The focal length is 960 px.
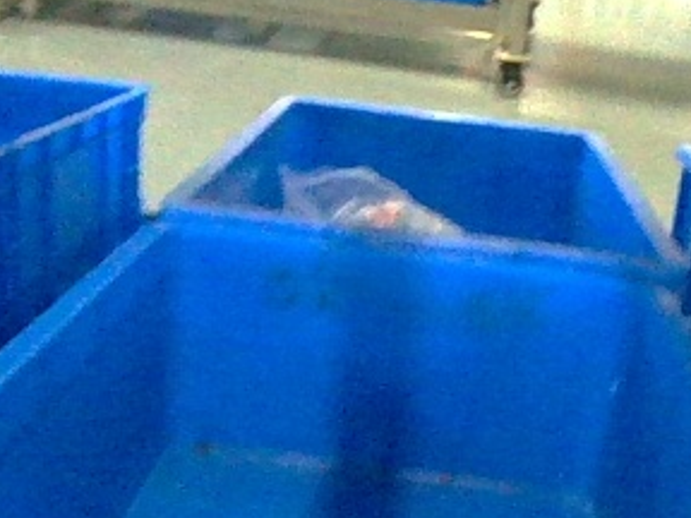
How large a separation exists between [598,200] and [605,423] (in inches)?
13.25

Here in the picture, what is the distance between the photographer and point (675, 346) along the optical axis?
0.505 metres

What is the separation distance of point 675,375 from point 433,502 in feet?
0.653

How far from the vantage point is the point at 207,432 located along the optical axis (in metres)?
0.651

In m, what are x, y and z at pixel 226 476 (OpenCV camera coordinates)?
(-0.078, 0.143, 0.624)

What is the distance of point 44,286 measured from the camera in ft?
2.759

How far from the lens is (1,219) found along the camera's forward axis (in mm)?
748

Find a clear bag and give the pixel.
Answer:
[349, 200]

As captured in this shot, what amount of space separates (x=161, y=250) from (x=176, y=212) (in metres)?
0.037

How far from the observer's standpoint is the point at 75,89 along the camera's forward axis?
1.075m

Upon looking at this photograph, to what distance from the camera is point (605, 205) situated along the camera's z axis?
2.848ft

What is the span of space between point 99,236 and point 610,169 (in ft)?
1.631

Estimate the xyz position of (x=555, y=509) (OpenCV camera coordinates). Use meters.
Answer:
(0.140, 0.168, 0.619)

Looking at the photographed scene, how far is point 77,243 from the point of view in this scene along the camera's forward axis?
2.977ft

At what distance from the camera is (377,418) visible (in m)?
0.637
